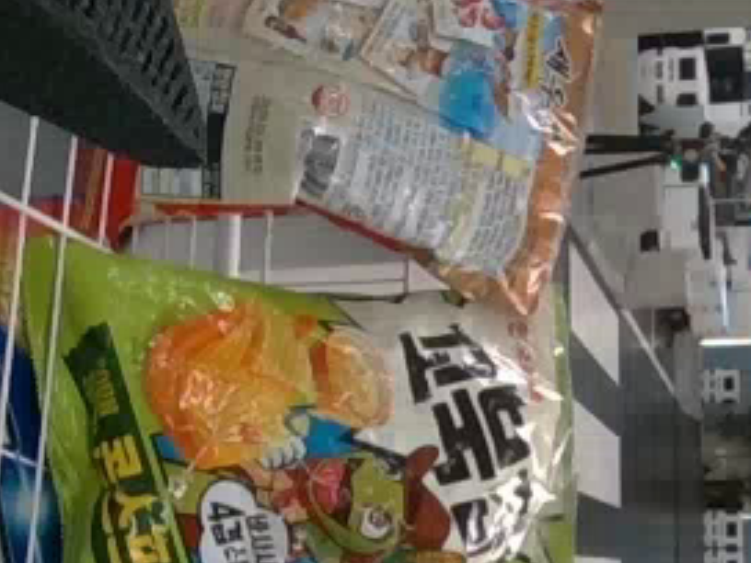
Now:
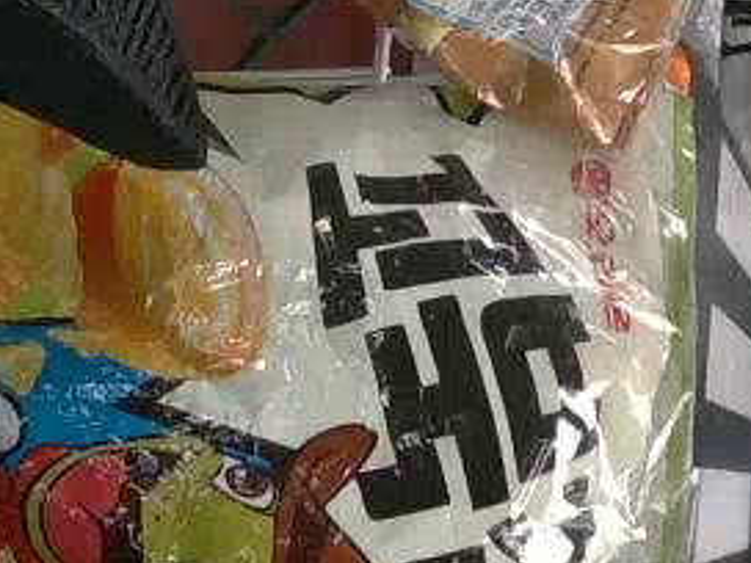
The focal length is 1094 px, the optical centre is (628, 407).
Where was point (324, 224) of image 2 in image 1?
[409, 360]
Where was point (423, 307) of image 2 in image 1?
[453, 393]
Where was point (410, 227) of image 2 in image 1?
[444, 358]
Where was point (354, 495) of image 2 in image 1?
[432, 475]
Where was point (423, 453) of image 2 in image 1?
[458, 456]
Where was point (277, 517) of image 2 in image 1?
[403, 484]
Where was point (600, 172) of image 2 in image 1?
[522, 326]
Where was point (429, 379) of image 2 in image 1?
[458, 424]
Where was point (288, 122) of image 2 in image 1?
[385, 314]
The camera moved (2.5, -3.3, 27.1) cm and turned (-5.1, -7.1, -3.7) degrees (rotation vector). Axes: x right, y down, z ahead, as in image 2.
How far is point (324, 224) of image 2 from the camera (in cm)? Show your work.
Same point in image 1: (409, 360)
Lens distortion: small
Corrected for the turn = (409, 360) rotated by (5.1, 7.1, 3.7) degrees = (553, 254)
Disparity in x = 553 - 324 = 229 px
Pixels from centre = 553 - 628 = -75 px
Depth = (focal length * move right - pixels from centre * move ahead) / disparity = (1094 * 2.5 - (-75) * 27.1) / 229 = (2735 - (-2032.5)) / 229 = 4767.5 / 229 = 20.8 cm
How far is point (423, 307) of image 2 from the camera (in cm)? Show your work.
Same point in image 1: (453, 393)
Lens distortion: small
Corrected for the turn = (453, 393) rotated by (5.1, 7.1, 3.7) degrees = (594, 289)
Disparity in x = 594 - 423 = 171 px
Pixels from centre = 594 - 628 = -34 px
Depth = (focal length * move right - pixels from centre * move ahead) / disparity = (1094 * 2.5 - (-34) * 27.1) / 171 = (2735 - (-921.4)) / 171 = 3656.4 / 171 = 21.4 cm
